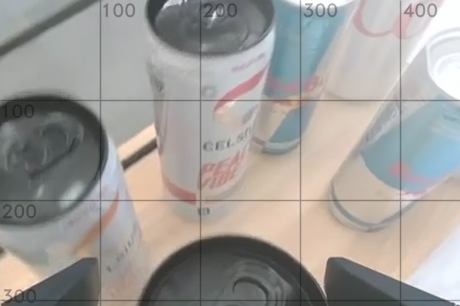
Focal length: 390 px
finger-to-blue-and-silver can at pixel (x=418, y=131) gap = 5.4 in
